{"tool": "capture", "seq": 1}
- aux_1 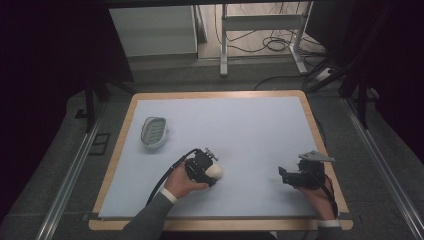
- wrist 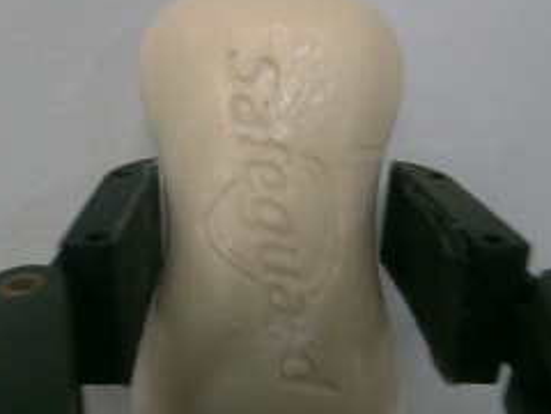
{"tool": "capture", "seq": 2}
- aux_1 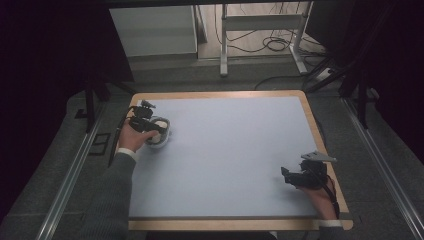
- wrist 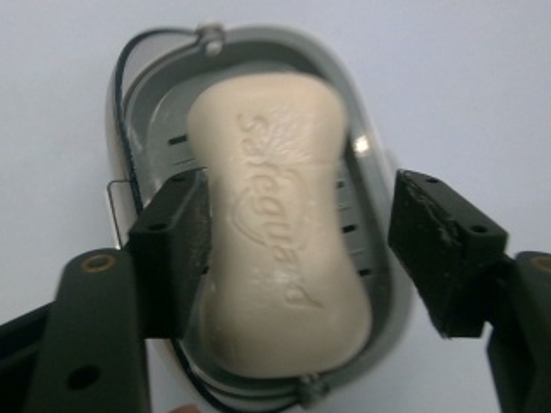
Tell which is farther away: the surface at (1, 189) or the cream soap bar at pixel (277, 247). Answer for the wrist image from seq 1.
surface at (1, 189)

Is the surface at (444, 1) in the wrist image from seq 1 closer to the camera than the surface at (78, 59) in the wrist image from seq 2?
Yes.

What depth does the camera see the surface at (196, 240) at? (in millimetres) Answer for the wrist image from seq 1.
77

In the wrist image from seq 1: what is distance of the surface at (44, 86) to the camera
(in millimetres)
110

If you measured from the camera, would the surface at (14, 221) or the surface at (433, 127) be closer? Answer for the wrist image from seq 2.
surface at (14, 221)

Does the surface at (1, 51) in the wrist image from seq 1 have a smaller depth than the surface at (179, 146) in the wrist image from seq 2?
Yes.

